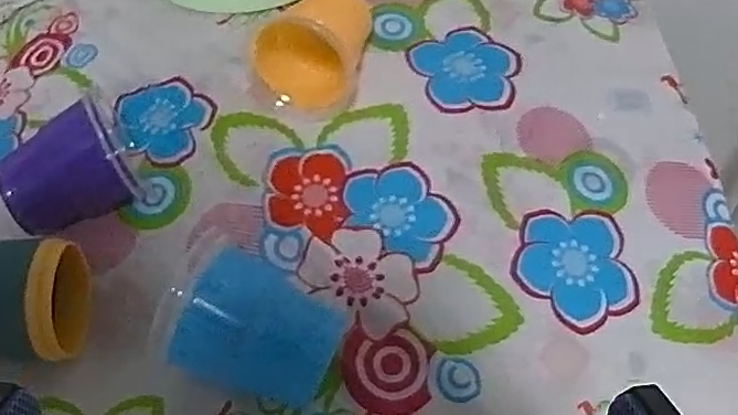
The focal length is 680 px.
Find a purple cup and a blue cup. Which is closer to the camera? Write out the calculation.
Purple cup: pixel (64, 173), depth ≈ 36.8 cm
Blue cup: pixel (257, 322), depth ≈ 30.5 cm
Comparison: 30.5 < 36.8
Answer: blue cup
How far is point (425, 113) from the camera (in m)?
0.460
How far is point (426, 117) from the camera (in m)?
0.457
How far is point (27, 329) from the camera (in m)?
0.317
